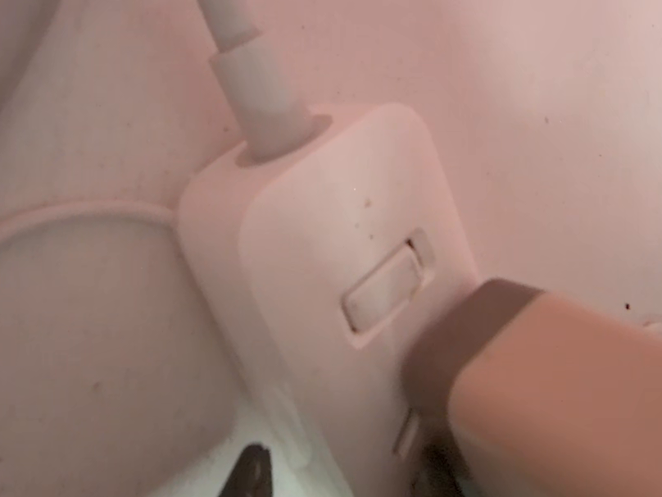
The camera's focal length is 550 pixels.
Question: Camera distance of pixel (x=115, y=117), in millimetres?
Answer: 89 millimetres

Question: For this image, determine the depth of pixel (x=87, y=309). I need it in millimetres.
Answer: 91 millimetres

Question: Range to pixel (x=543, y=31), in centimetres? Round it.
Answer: 16 centimetres

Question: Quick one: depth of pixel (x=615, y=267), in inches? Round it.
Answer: 8 inches

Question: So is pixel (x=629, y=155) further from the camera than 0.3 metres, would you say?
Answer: nope

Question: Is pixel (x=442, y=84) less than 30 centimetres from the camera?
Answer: yep

